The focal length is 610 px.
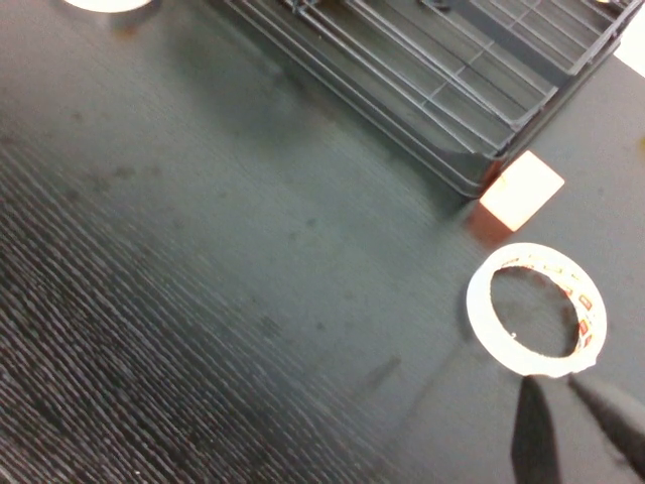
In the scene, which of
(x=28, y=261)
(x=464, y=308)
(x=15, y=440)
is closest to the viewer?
(x=15, y=440)

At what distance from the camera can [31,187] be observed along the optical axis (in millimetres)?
394

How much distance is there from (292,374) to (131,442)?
0.328 feet

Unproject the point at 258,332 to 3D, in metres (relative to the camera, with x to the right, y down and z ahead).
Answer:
(-0.040, 0.049, 0.387)

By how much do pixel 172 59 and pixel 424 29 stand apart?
0.230 metres

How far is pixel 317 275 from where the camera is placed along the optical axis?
16.40 inches

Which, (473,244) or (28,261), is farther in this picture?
(473,244)

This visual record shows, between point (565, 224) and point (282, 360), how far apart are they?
10.42 inches

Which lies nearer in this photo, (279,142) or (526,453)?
(526,453)

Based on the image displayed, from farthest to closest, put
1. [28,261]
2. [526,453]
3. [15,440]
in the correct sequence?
[28,261], [15,440], [526,453]

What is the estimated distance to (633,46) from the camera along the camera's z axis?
2.049 feet

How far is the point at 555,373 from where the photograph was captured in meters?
0.412

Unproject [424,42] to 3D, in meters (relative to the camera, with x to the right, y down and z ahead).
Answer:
(0.092, -0.188, 0.546)

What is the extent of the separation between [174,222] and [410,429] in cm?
20.3

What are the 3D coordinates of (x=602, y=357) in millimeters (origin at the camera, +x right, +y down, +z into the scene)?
(203, 74, 445)

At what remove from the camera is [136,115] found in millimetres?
439

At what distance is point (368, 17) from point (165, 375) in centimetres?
34.1

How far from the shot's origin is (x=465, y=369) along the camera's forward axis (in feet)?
1.350

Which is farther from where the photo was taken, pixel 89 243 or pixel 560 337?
pixel 560 337

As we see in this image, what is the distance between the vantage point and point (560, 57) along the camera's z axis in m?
0.581

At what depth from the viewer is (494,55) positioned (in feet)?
1.835

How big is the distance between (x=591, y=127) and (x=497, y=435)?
311mm

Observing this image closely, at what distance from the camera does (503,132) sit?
0.510m
